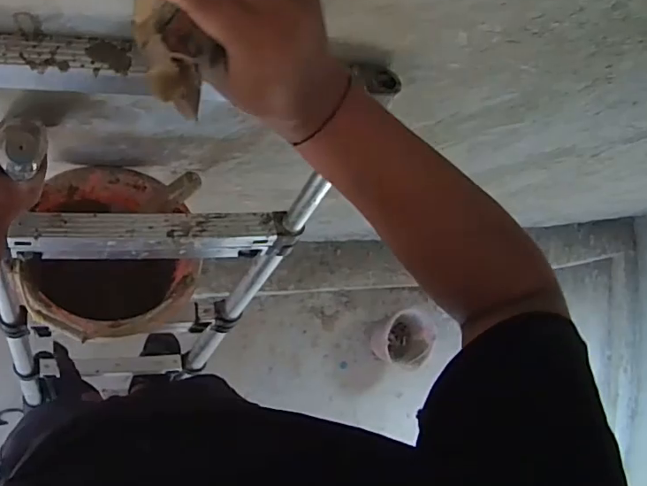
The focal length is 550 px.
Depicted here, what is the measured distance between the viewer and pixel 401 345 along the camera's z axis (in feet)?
7.897

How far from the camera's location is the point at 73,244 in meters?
0.616

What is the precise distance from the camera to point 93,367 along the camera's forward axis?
115.0cm

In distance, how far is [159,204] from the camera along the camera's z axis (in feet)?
2.720

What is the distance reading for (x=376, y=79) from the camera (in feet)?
1.697

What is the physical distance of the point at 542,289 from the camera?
0.405 metres
